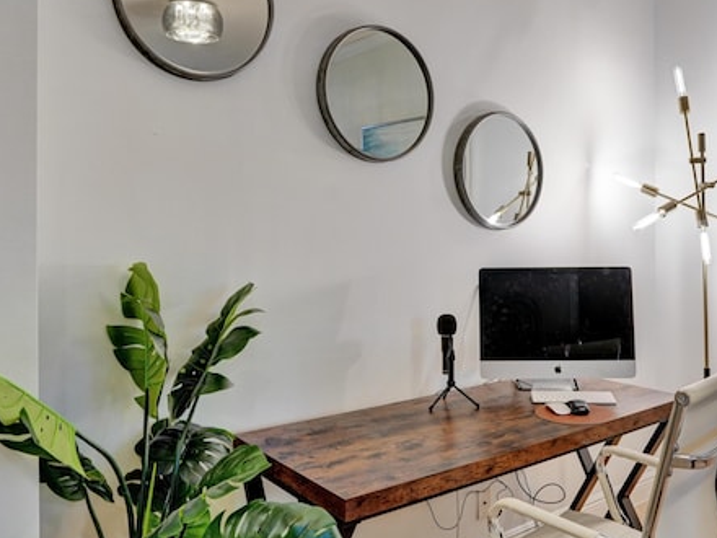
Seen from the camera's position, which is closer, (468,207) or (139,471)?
(139,471)

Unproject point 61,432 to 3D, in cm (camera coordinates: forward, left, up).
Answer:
(117, 51, -28)

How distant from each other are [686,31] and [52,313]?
2929mm

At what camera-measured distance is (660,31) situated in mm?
3106

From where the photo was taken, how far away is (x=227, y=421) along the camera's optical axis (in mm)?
1901

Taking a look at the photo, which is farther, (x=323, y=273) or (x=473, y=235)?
(x=473, y=235)

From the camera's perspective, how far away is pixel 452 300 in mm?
2415

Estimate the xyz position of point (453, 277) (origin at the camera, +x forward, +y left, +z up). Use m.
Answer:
(2.42, -0.36, -0.03)

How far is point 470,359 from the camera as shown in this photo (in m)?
2.47

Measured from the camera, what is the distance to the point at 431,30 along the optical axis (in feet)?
7.65

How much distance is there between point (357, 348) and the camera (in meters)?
2.18

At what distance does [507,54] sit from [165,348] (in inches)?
71.0

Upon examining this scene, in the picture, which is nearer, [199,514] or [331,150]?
[199,514]

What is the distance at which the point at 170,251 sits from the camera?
183 cm

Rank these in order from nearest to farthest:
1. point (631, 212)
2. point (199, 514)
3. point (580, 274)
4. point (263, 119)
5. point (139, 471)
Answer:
point (199, 514)
point (139, 471)
point (263, 119)
point (580, 274)
point (631, 212)

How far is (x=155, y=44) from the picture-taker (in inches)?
69.5

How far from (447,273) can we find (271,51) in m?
0.98

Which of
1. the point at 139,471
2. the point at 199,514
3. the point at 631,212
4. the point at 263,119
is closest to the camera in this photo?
the point at 199,514

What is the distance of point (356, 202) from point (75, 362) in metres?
0.95

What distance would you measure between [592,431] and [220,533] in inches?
45.6

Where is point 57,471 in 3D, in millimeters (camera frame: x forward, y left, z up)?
(1387, 604, -410)

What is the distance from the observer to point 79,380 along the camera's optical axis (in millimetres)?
1693

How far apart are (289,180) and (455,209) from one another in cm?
70
